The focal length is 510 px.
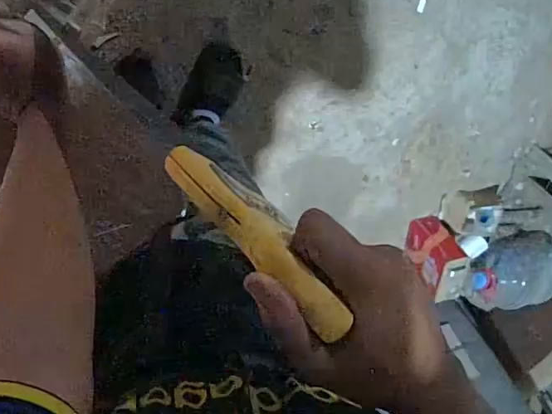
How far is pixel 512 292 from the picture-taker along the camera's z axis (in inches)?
68.51

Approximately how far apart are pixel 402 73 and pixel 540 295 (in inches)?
41.99

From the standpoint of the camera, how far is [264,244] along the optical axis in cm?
26.4

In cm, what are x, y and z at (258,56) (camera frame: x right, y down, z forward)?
(-3.8, -38.9, 128.9)

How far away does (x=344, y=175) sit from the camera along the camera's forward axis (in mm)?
1554

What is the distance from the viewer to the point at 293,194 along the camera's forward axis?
1538mm

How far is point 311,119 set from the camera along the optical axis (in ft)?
4.73

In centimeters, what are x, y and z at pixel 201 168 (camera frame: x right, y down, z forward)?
(-4.2, -2.2, 28.6)

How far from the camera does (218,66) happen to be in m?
1.26

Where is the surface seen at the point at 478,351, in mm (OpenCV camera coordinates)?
(835, 571, 1888)

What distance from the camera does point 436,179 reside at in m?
1.72

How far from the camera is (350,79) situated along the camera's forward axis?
1404 mm

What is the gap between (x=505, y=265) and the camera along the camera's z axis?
1833mm
